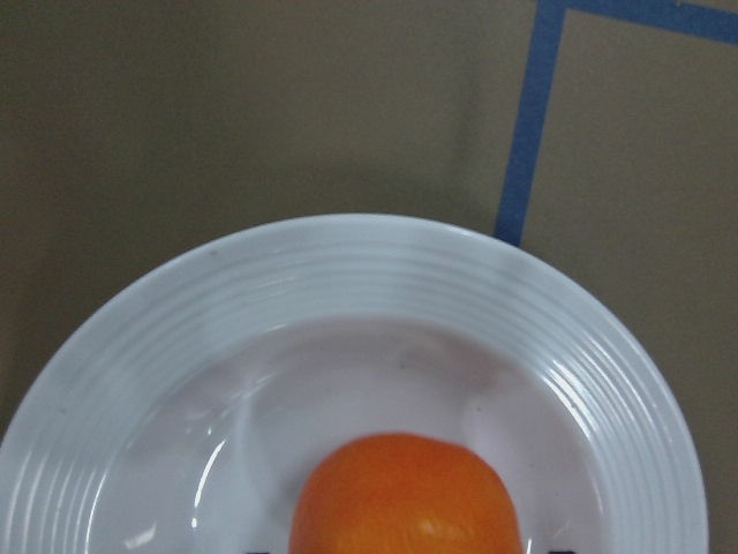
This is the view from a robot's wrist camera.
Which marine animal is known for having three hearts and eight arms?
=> The octopus.
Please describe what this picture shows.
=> The picture shows a rounded orange object on a white plate with a ridged rim, resting on a brownish surface marked with strips of blue tape.
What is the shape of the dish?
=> The dish is round.
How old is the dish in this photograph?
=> The age of the dish cannot be determined from the photograph.
Find the distance between the surface at 618,369 and the orange at 405,498. Answer in cm.
=> 7.4 cm
